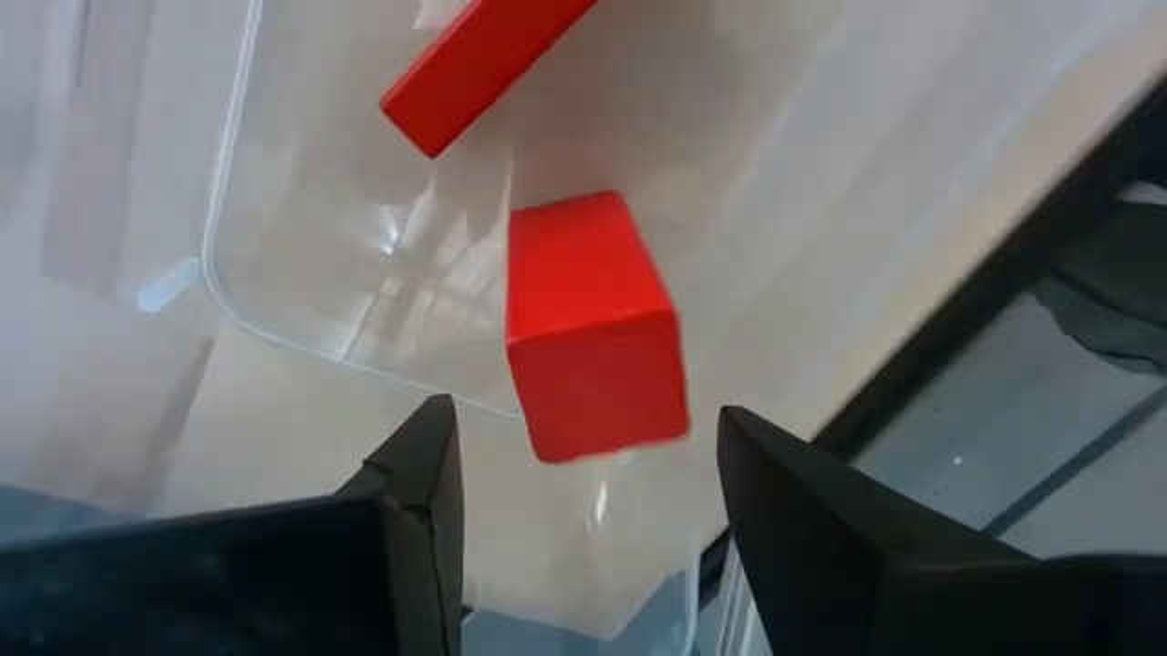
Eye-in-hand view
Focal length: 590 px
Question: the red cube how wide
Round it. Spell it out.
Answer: three centimetres

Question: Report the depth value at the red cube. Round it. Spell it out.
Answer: ten centimetres

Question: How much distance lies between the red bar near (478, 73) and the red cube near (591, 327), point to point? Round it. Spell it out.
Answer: five centimetres

